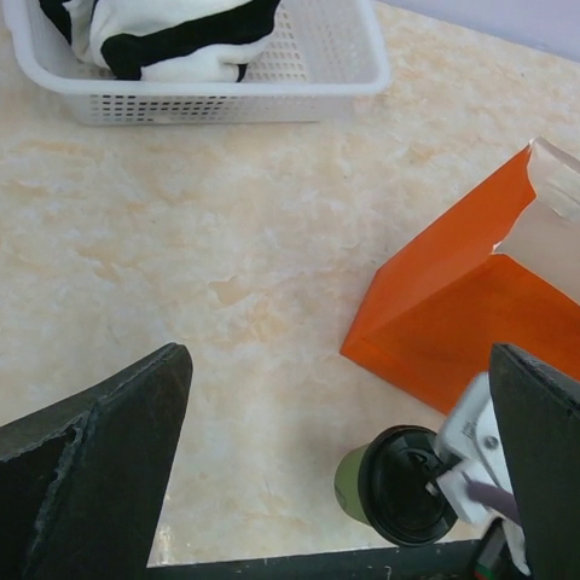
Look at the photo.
How far forward of the tool tip is the black lid, along the tool axis in inches? Number only. 1.6
Is the gripper going to be short of the orange paper bag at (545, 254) even after moving 10 inches in the direction it points? no
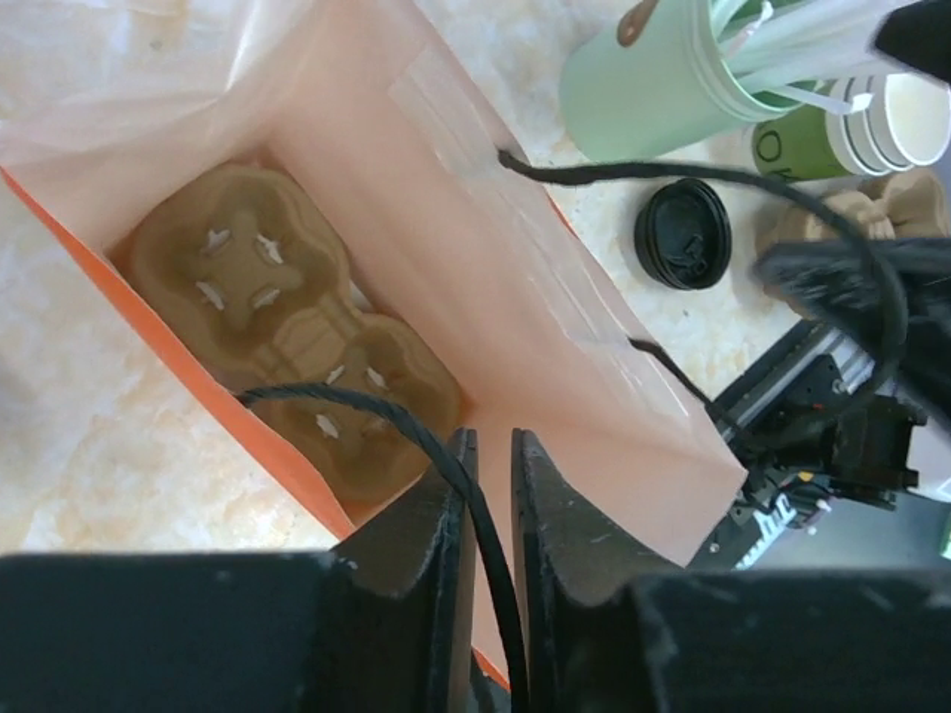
How far forward of the tool tip is the black lid at (681, 222), along the tool axis in inches? Number only. 14.1
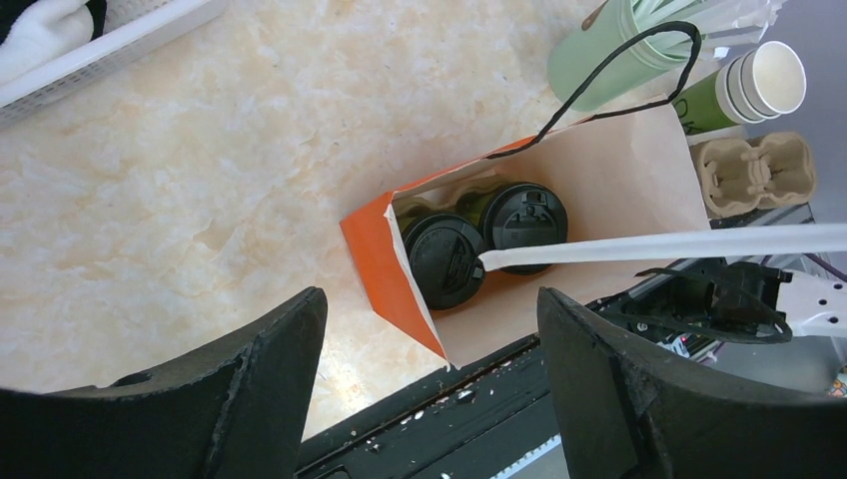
How far forward of the tool tip is the brown cardboard cup carrier at (612, 164), along the tool axis in inches? Number only. 7.9
